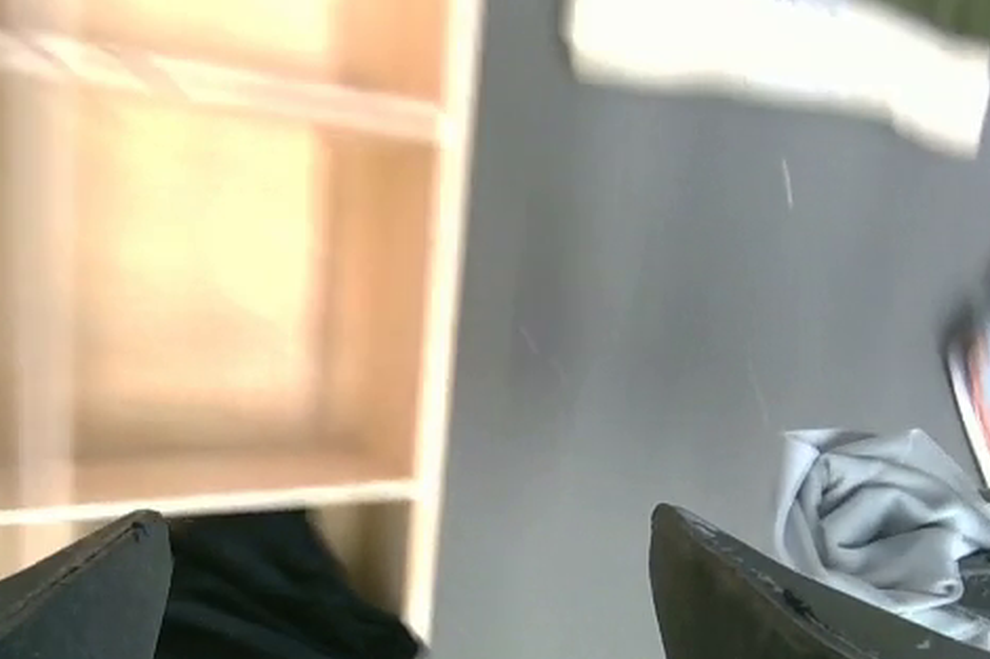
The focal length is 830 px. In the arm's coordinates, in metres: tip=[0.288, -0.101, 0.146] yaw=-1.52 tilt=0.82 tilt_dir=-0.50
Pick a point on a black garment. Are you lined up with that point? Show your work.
Black garment: pixel (270, 647)
Going straight down, the gripper lands at: (202, 410)
Offset right in the picture ~ 0.006 m
Offset up in the picture ~ -0.065 m
Picture right, in the arm's axes = (cos(yaw), sin(yaw)) = (cos(-1.52), sin(-1.52)) = (0.051, -0.999)
Picture up, in the arm's axes = (-sin(yaw), cos(yaw)) = (0.999, 0.051)
Move = offset right * picture right + offset up * picture up = 0.006 * (0.051, -0.999) + (-0.065) * (0.999, 0.051) = (-0.065, -0.009) m
New position = tip + move = (0.288, -0.101) + (-0.065, -0.009) = (0.223, -0.110) m
Distance to move = sqrt((-0.065)**2 + (-0.009)**2) = 0.066 m
Lined up (within 0.02 m)? 0.066 >= 0.02, so no
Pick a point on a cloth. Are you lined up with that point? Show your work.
Cloth: pixel (879, 514)
Going straight down, the gripper lands at: (202, 410)
Offset right in the picture ~ 0.138 m
Offset up in the picture ~ -0.018 m
Picture right, in the arm's axes = (cos(yaw), sin(yaw)) = (cos(-1.52), sin(-1.52)) = (0.051, -0.999)
Picture up, in the arm's axes = (-sin(yaw), cos(yaw)) = (0.999, 0.051)
Move = offset right * picture right + offset up * picture up = 0.138 * (0.051, -0.999) + (-0.018) * (0.999, 0.051) = (-0.011, -0.139) m
New position = tip + move = (0.288, -0.101) + (-0.011, -0.139) = (0.277, -0.240) m
Distance to move = sqrt((-0.011)**2 + (-0.139)**2) = 0.139 m
Lined up (within 0.02 m)? 0.139 >= 0.02, so no
